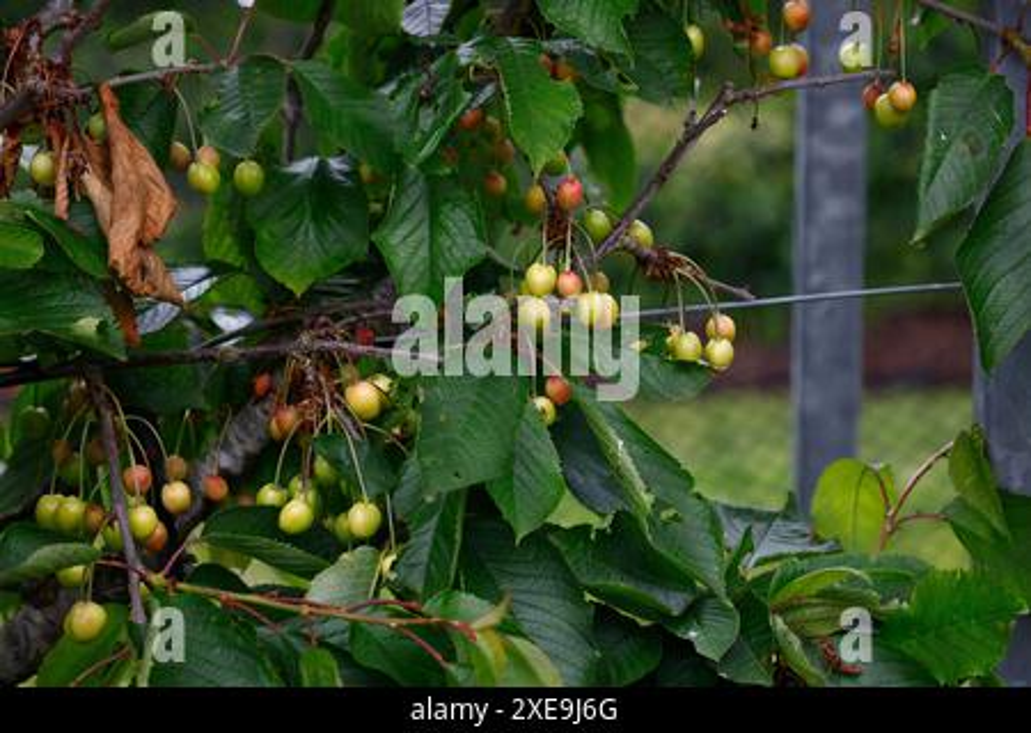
Q1. What's the biggest dimension of the green leaf @ column 961, row 145 (centimeters)? Format: JSON
A1. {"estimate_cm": 10}

Q2. How far apart are the metal wire @ column 803, row 298 and the green leaf @ column 961, row 145 in real space, point to point (centimeters)? Format: JSON
A2. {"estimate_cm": 27}

Q3. Which has more distance from the camera: the metal wire or the green leaf @ column 961, row 145? Format: JSON
A3. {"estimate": "metal wire"}

